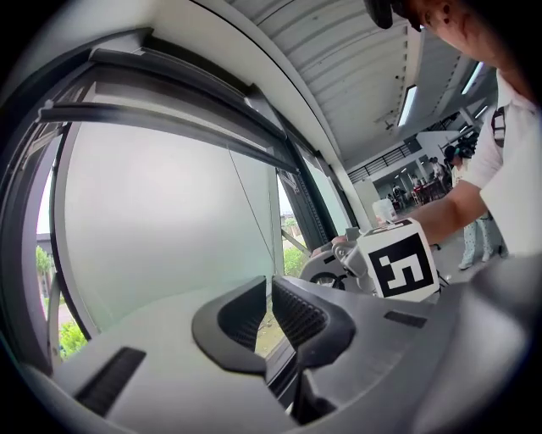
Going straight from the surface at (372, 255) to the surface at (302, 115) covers 1.83 m.
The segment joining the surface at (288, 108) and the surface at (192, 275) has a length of 1.69 m.
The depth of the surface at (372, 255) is 0.10 m.
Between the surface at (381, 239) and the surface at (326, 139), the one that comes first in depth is the surface at (381, 239).
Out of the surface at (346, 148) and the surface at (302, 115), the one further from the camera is the surface at (346, 148).
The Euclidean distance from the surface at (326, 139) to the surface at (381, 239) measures 2.49 m.
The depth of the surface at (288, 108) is 1.19 m.
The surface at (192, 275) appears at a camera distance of 0.34 m.
